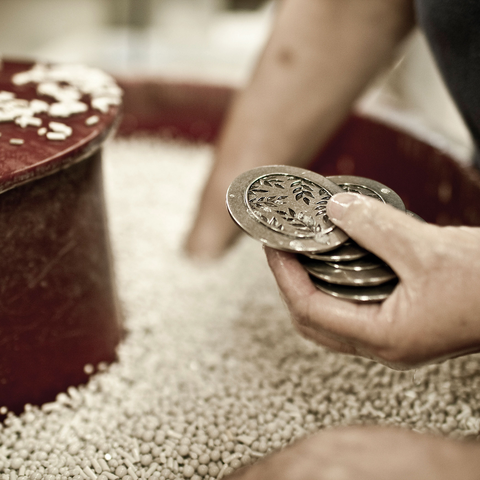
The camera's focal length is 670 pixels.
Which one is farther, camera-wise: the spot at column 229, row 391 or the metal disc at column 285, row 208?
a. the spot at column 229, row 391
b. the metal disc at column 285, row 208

a.

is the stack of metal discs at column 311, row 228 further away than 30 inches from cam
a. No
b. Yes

a.

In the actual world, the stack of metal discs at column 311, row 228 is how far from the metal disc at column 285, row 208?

2.1 centimetres

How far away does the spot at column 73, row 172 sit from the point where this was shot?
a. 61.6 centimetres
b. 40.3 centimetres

b.

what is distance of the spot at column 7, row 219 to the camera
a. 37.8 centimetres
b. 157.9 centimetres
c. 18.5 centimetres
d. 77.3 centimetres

a.

